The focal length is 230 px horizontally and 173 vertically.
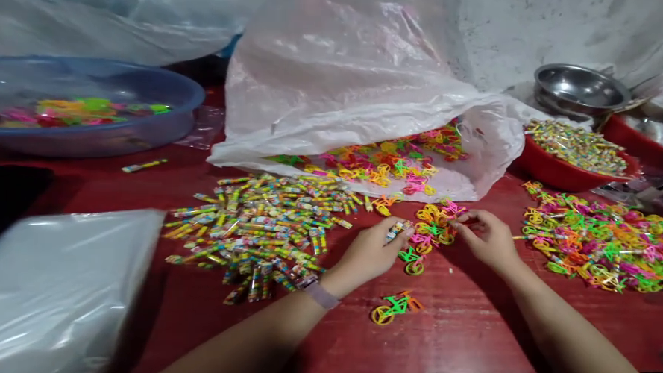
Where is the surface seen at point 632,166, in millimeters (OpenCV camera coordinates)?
(839, -87, 424)

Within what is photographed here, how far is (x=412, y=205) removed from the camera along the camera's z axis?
486mm

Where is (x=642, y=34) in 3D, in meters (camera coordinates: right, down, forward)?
(1.129, -0.784, 0.566)

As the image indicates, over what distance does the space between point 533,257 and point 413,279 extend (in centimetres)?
26.9

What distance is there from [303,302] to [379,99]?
0.450 metres

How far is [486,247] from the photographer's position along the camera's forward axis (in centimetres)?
29.5

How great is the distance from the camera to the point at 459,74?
0.904m

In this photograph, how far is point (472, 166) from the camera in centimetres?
58.3

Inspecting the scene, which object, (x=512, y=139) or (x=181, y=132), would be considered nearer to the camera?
(x=512, y=139)

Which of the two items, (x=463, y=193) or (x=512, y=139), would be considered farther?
(x=463, y=193)

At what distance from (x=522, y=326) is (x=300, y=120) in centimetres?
58.3

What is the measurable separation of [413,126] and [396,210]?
22.9 cm

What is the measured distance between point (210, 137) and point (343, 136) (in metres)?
0.373

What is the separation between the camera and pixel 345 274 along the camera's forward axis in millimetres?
290

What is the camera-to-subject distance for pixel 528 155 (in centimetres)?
54.3

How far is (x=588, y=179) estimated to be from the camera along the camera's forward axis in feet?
1.412

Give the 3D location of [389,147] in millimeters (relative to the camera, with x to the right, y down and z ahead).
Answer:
(147, -138, 611)

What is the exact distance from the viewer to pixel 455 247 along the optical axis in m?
0.420

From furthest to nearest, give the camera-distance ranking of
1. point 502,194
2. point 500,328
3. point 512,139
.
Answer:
point 502,194 → point 512,139 → point 500,328

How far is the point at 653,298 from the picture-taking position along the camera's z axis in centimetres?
25.8

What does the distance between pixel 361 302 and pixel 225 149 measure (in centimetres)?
40.1

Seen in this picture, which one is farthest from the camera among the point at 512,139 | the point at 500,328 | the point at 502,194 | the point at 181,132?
the point at 181,132

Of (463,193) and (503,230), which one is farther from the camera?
(463,193)
